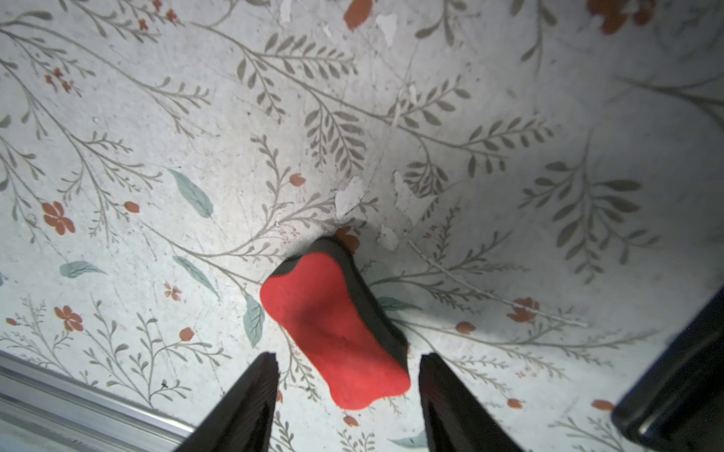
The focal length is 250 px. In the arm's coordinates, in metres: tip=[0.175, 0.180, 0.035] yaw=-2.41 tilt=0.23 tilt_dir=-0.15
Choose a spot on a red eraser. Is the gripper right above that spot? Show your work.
Red eraser: pixel (332, 328)
Going straight down, the gripper lands at: (355, 348)
Error right in the image ≈ -0.009 m
Error up in the image ≈ 0.008 m
Image right, in the arm's axes = (cos(yaw), sin(yaw)) = (cos(-2.41), sin(-2.41)) = (-0.744, -0.668)
Image up, in the arm's axes = (-sin(yaw), cos(yaw)) = (0.668, -0.744)
Move = error right × image right + error up × image up = -0.009 × (-0.744, -0.668) + 0.008 × (0.668, -0.744) = (0.012, 0.000) m
Goal = tip + move = (0.175, 0.180) + (0.012, 0.000) = (0.187, 0.180) m
Length of the move = √(0.012² + 0.000²) = 0.012 m
Lined up (within 0.02 m)? 0.012 < 0.02, so yes
